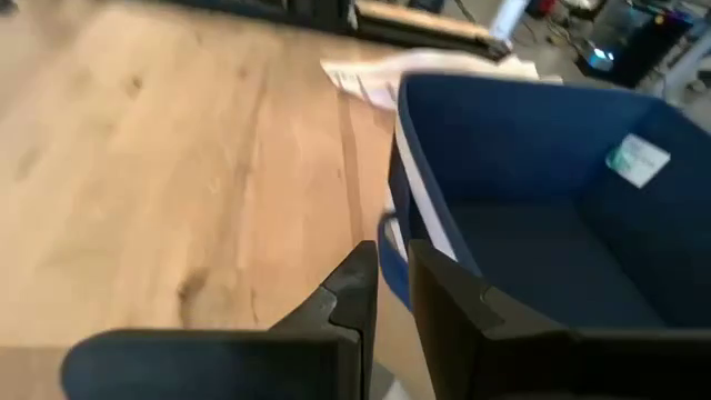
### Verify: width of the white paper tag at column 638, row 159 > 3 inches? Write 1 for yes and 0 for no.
0

